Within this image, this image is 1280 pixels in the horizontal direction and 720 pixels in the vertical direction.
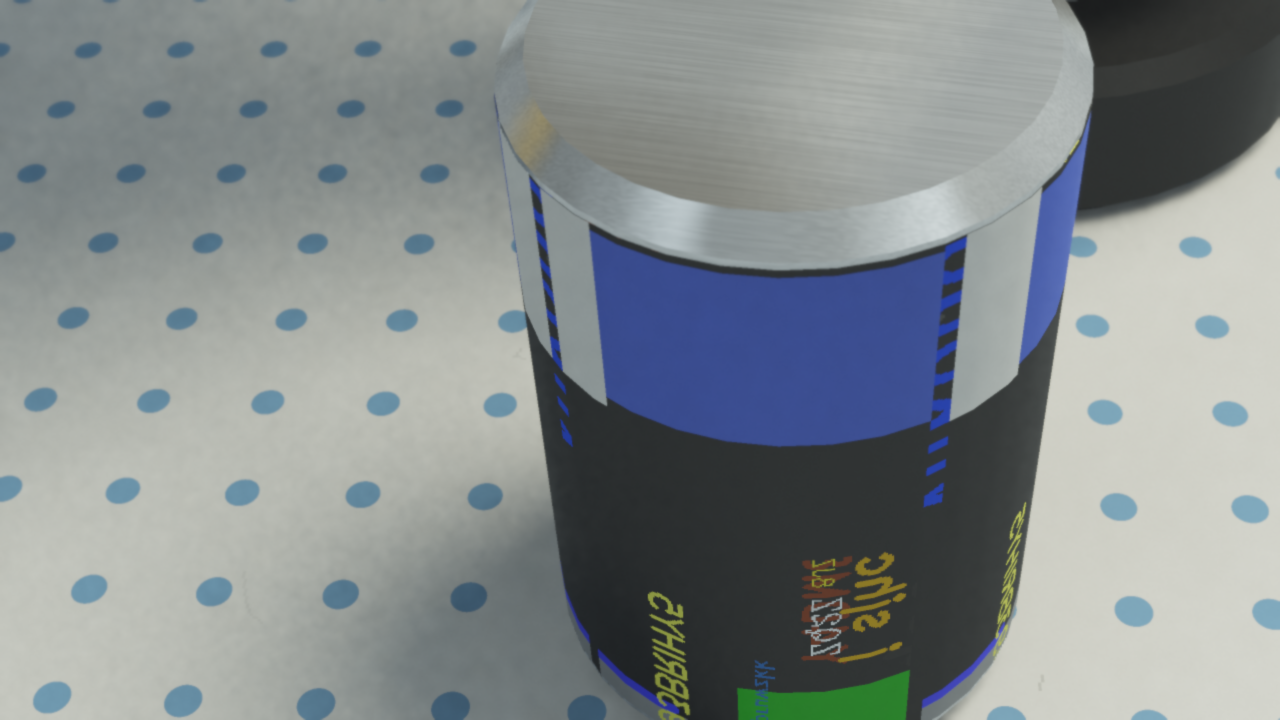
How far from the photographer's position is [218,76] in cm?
41.1

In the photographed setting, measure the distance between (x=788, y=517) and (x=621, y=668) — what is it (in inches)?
2.19

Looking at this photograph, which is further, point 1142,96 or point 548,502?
point 1142,96

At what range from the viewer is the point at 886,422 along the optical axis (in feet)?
0.732

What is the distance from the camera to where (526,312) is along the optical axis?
0.808 ft

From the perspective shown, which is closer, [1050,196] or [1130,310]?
[1050,196]

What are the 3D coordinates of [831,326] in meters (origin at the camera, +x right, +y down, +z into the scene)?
(0.022, -0.004, 0.210)

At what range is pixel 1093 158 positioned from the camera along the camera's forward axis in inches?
13.74

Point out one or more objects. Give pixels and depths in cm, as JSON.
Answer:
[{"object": "can", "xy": [792, 333], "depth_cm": 21.1}]

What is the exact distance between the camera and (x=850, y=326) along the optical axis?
0.210 metres

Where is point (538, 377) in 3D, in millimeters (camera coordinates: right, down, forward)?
(-14, 2, 253)

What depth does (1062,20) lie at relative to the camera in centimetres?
22.5

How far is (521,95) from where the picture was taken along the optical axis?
0.727 ft

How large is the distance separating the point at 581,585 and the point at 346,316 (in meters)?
0.101

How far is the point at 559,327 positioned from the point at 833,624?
58 millimetres

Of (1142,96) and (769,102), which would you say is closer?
(769,102)

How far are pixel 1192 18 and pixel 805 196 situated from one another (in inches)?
6.82

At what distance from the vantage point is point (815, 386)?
21.7 centimetres
